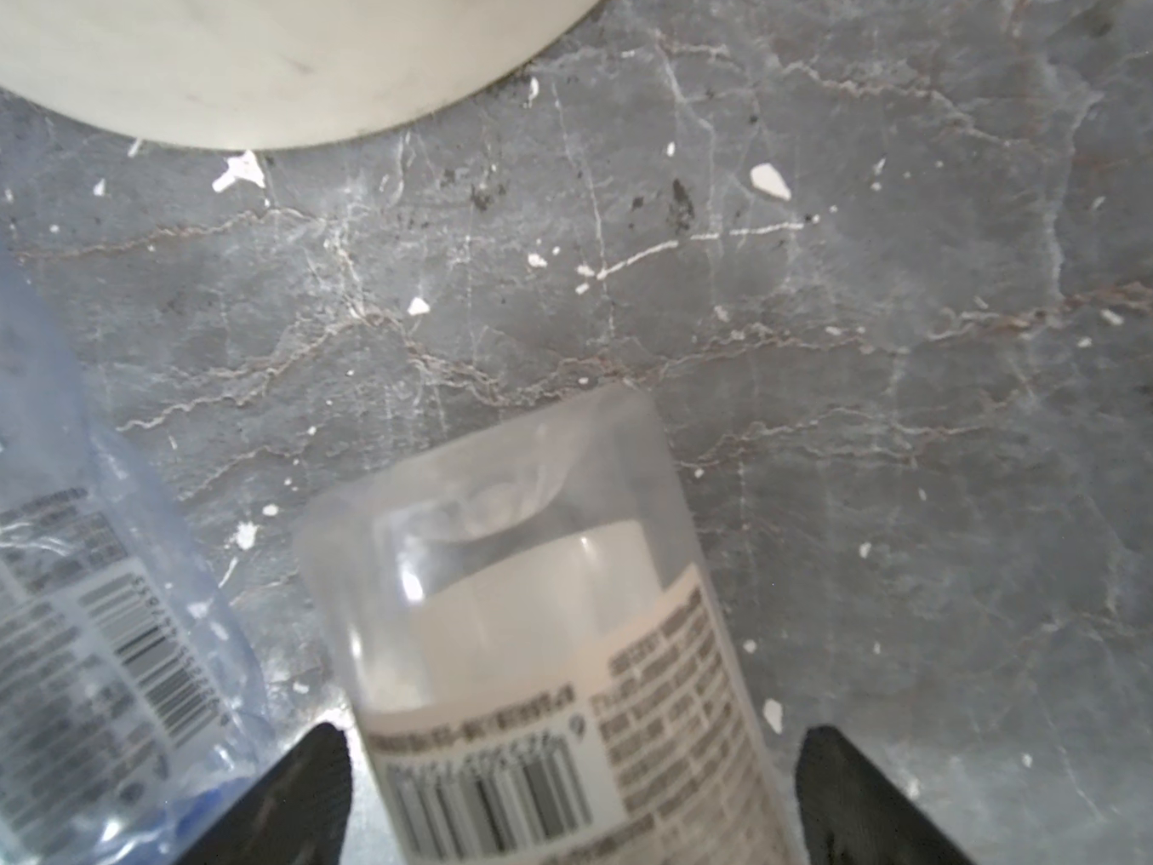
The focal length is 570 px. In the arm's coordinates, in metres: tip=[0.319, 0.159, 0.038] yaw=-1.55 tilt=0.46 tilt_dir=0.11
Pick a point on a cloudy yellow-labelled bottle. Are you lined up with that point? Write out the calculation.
Cloudy yellow-labelled bottle: at (513, 765)
Spot straight below the gripper: (570, 750)
Gap right in the picture ~ -0.005 m
Gap up in the picture ~ 0.014 m, after correcting for the viewing angle (in raw pixels, the point is below the landing spot)
Picture right, in the arm's axes = (cos(yaw), sin(yaw)) = (cos(-1.55), sin(-1.55)) = (0.021, -1.000)
Picture up, in the arm's axes = (-sin(yaw), cos(yaw)) = (1.000, 0.021)
Move = gap right * picture right + gap up * picture up = -0.005 * (0.021, -1.000) + 0.014 * (1.000, 0.021) = (0.014, 0.005) m
Goal = tip + move = (0.319, 0.159) + (0.014, 0.005) = (0.333, 0.164) m
Length of the move = sqrt(0.014**2 + 0.005**2) = 0.015 m
Lined up (within 0.02 m)? 0.015 < 0.02, so yes
